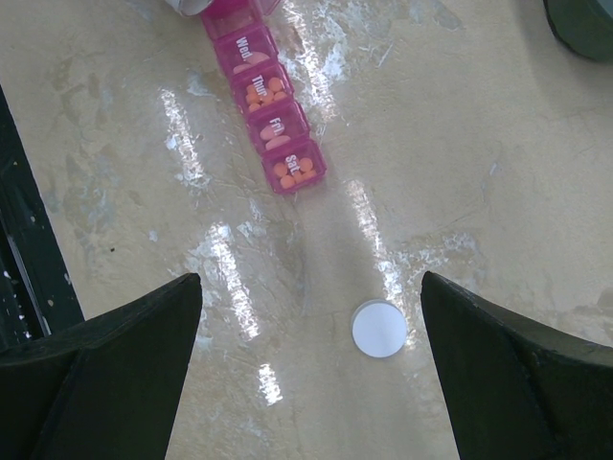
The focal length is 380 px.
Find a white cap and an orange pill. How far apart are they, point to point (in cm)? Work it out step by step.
White cap: at (379, 331), depth: about 26.3 cm
Orange pill: at (288, 182), depth: about 26.1 cm
Difference in the image plane: about 12.1 cm
Depth difference = 26.3 - 26.1 = 0.2 cm
Distance = sqrt(difference in the image plane^2 + depth difference^2) = sqrt(12.1^2 + 0.2^2) = 12.1 cm
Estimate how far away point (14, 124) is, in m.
0.28
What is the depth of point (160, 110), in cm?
27.8
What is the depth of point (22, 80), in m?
0.28
